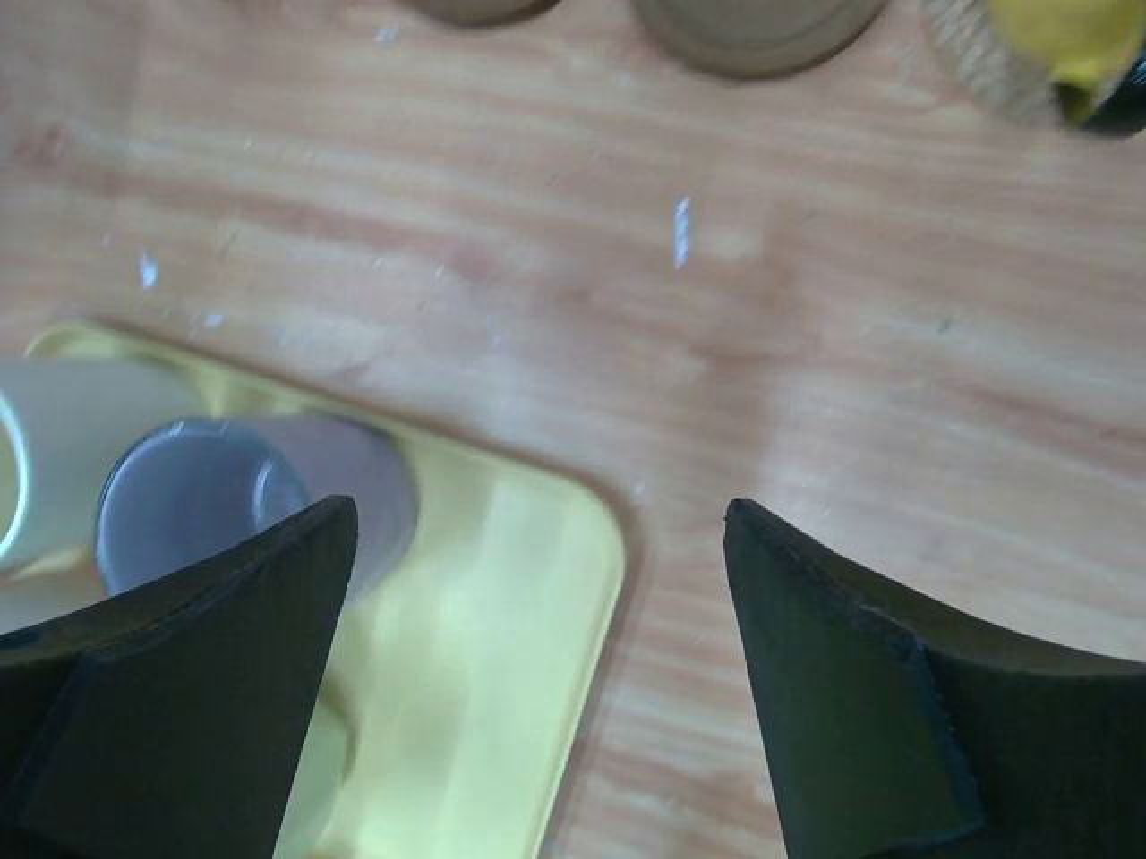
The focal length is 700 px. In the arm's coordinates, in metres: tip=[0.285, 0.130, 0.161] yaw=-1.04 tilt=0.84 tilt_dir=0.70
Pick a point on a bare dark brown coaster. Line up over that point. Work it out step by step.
Bare dark brown coaster: at (726, 36)
Where the gripper would land: (617, 456)
Gap right in the image ≈ 0.042 m
Gap up in the image ≈ 0.163 m
Image right, in the arm's axes = (cos(yaw), sin(yaw)) = (cos(-1.04), sin(-1.04)) = (0.506, -0.862)
Image up, in the arm's axes = (-sin(yaw), cos(yaw)) = (0.862, 0.506)
Move = gap right × image right + gap up × image up = 0.042 × (0.506, -0.862) + 0.163 × (0.862, 0.506) = (0.162, 0.046) m
New position = tip + move = (0.285, 0.130) + (0.162, 0.046) = (0.447, 0.176) m
Distance to move = √(0.162² + 0.046²) = 0.168 m
Lined up to begin with (within 0.02 m)? 0.168 ≥ 0.02, so no
